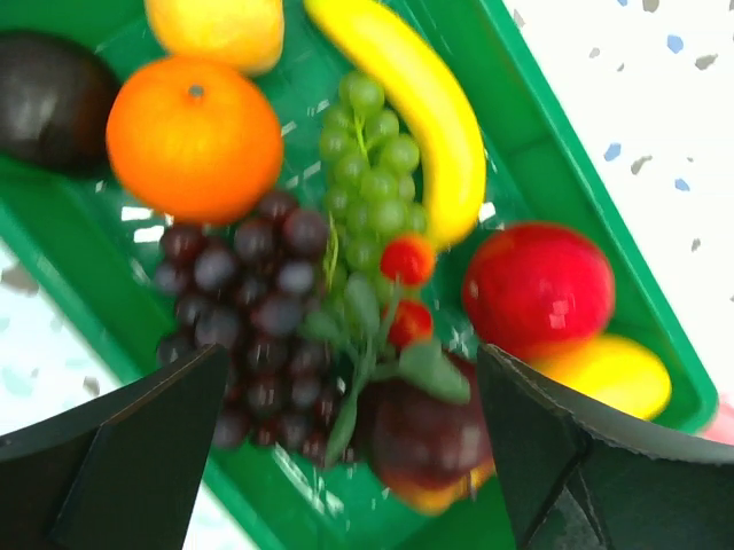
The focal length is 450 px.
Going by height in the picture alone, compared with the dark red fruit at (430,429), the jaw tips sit higher.
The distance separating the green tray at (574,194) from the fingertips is 155 millimeters.
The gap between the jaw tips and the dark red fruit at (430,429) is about 71 millimeters.
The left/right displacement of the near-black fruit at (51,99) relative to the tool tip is 126 millimeters left.
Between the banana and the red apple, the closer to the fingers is the red apple.
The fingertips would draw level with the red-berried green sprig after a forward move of 59 millimeters.
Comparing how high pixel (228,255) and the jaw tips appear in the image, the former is higher.
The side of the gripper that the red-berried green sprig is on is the right.
